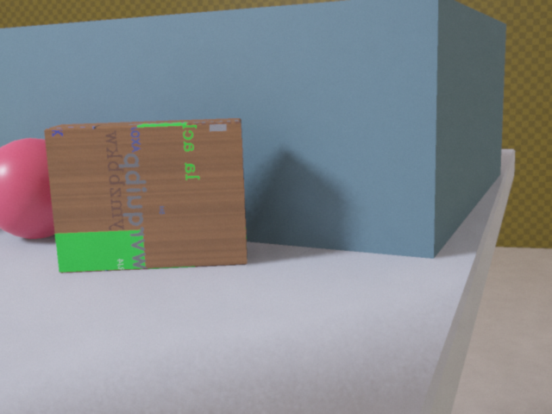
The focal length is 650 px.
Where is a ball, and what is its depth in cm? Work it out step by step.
Position in the image: (25, 190)
Opposite edges: (18, 140), (28, 238)
Apparent size = sqrt((28 - 18)^2 + (238 - 140)^2) = 99 px
Real size: about 5.4 cm
Depth = focal length * real size / apparent size = 650 * 5.4 / 99 = 35.5 cm
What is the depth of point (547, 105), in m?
3.534
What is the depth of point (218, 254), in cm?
30.4
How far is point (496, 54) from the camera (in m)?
0.468
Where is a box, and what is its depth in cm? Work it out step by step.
Position in the image: (147, 194)
Opposite edges: (51, 199), (243, 190)
Apparent size = sqrt((243 - 51)^2 + (199 - 190)^2) = 192 px
Real size: about 8.7 cm
Depth = focal length * real size / apparent size = 650 * 8.7 / 192 = 29.5 cm
